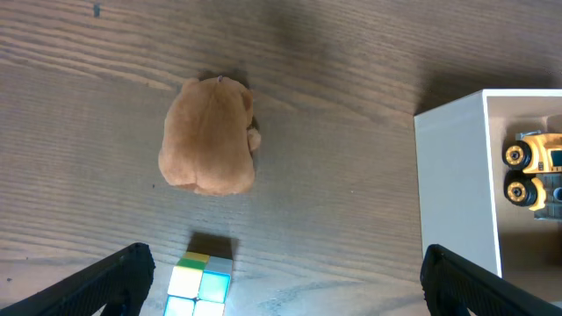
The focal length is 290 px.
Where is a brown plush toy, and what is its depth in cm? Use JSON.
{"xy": [205, 162], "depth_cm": 22.8}
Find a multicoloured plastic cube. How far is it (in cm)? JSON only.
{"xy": [199, 281], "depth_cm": 25.2}
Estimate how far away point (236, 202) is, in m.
0.307
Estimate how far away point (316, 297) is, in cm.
31.1
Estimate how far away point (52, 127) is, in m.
0.289
